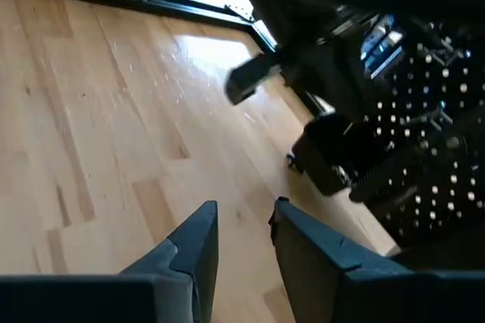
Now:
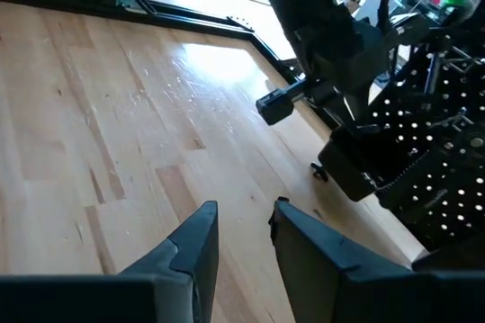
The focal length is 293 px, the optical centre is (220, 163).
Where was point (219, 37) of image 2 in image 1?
[215, 28]
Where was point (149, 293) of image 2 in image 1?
on the gripper
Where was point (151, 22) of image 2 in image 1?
[141, 9]
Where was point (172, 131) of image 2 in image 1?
[154, 138]
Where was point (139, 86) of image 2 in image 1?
[122, 84]
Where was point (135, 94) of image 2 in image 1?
[116, 94]
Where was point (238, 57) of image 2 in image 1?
[233, 51]
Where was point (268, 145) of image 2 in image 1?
[260, 153]
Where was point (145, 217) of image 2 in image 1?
[116, 241]
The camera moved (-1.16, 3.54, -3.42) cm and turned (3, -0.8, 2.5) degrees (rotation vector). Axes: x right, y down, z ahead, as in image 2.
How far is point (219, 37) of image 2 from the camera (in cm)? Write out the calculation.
Same point in image 1: (215, 28)
Lens distortion: small
With the camera's turn undone = (215, 28) rotated by (-3, 0.8, -2.5) degrees = (214, 46)
Parallax in y = 46 - 37 = 9 px, too small to triangulate
Depth: about 69.3 cm
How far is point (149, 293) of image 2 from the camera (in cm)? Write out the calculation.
Same point in image 1: it moves with the camera, so can't triangulate
Depth: about 3.5 cm
